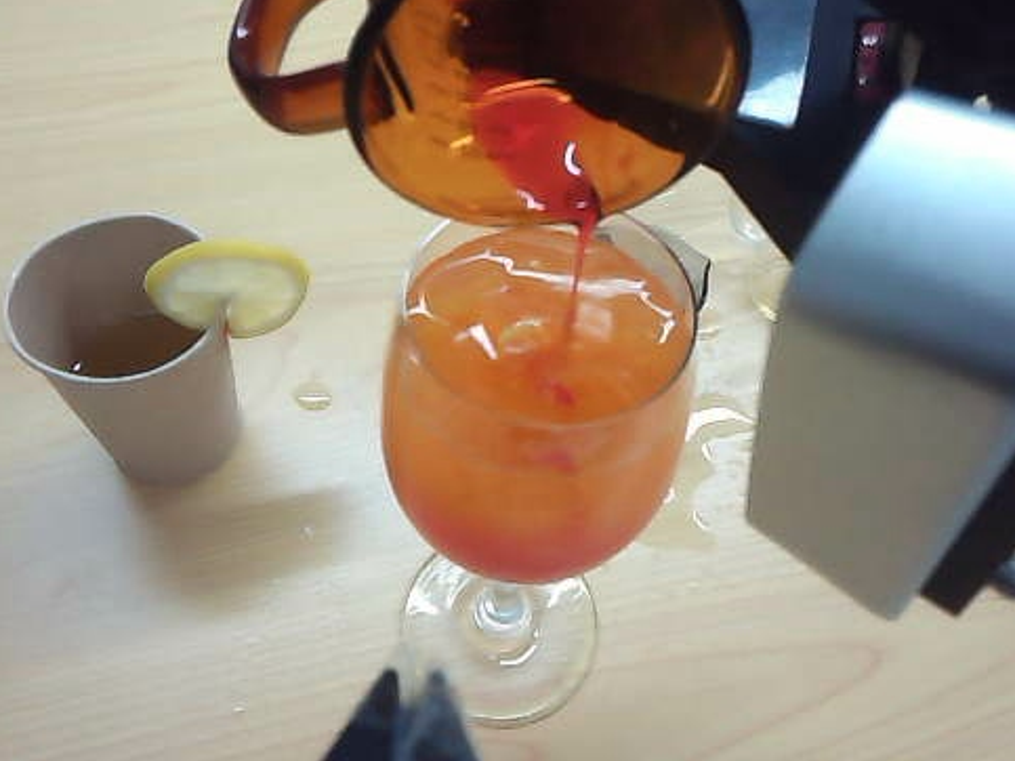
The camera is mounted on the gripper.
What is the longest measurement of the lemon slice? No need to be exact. About 52 mm.
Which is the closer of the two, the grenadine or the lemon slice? the grenadine
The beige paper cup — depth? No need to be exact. 386 mm, roughly.
